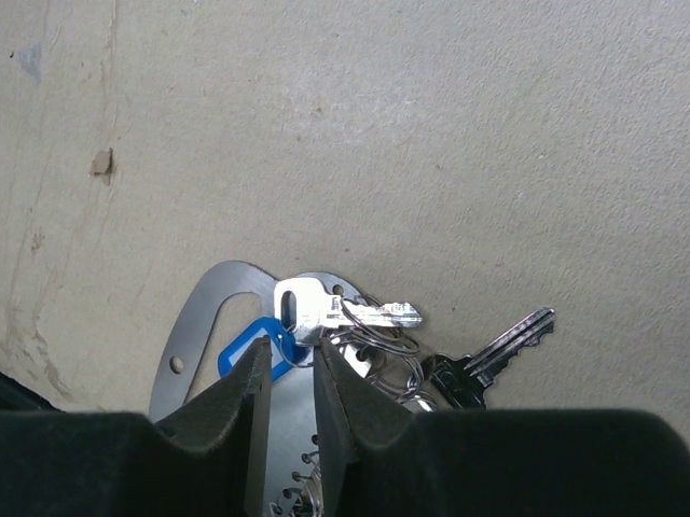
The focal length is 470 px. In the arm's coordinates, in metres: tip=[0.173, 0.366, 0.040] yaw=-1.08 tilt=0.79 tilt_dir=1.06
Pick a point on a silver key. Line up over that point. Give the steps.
Silver key: pixel (314, 315)
Where the gripper would land: (315, 333)
Gap right in the picture ≈ 0.000 m
Gap up in the picture ≈ 0.006 m
Picture right, in the arm's axes = (cos(yaw), sin(yaw)) = (cos(-1.08), sin(-1.08)) = (0.471, -0.882)
Picture up, in the arm's axes = (-sin(yaw), cos(yaw)) = (0.882, 0.471)
Move = gap right × picture right + gap up × picture up = 0.000 × (0.471, -0.882) + 0.006 × (0.882, 0.471) = (0.005, 0.003) m
New position = tip + move = (0.173, 0.366) + (0.005, 0.003) = (0.178, 0.369) m
Distance to move = √(0.005² + 0.003²) = 0.006 m
Lined up before moving (within 0.02 m)? 0.006 < 0.02, so yes
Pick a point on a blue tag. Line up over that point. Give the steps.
Blue tag: pixel (265, 325)
Where the gripper would land: (315, 333)
Gap right in the picture ≈ -0.021 m
Gap up in the picture ≈ -0.001 m
Picture right, in the arm's axes = (cos(yaw), sin(yaw)) = (cos(-1.08), sin(-1.08)) = (0.471, -0.882)
Picture up, in the arm's axes = (-sin(yaw), cos(yaw)) = (0.882, 0.471)
Move = gap right × picture right + gap up × picture up = -0.021 × (0.471, -0.882) + (-0.001) × (0.882, 0.471) = (-0.011, 0.018) m
New position = tip + move = (0.173, 0.366) + (-0.011, 0.018) = (0.162, 0.384) m
Distance to move = √((-0.011)² + 0.018²) = 0.021 m
Lined up before moving (within 0.02 m)? 0.021 ≥ 0.02, so no
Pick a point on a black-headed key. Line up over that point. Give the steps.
Black-headed key: pixel (463, 376)
Where the gripper would land: (315, 333)
Gap right in the picture ≈ 0.048 m
Gap up in the picture ≈ -0.011 m
Picture right, in the arm's axes = (cos(yaw), sin(yaw)) = (cos(-1.08), sin(-1.08)) = (0.471, -0.882)
Picture up, in the arm's axes = (-sin(yaw), cos(yaw)) = (0.882, 0.471)
Move = gap right × picture right + gap up × picture up = 0.048 × (0.471, -0.882) + (-0.011) × (0.882, 0.471) = (0.013, -0.048) m
New position = tip + move = (0.173, 0.366) + (0.013, -0.048) = (0.186, 0.318) m
Distance to move = √(0.013² + (-0.048)²) = 0.050 m
Lined up before moving (within 0.02 m)? 0.050 ≥ 0.02, so no
